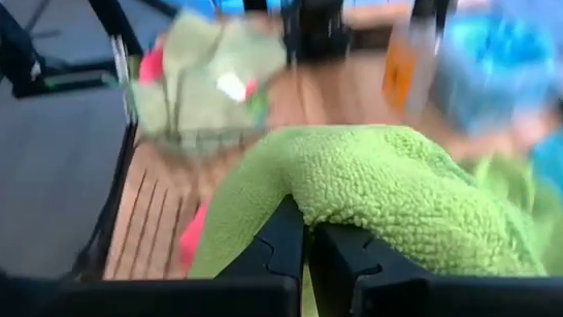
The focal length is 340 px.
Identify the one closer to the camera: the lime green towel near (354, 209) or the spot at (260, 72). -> the lime green towel near (354, 209)
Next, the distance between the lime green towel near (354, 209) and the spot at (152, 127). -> 512 millimeters
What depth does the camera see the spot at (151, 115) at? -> 540 millimeters
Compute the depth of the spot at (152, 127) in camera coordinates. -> 536 millimeters
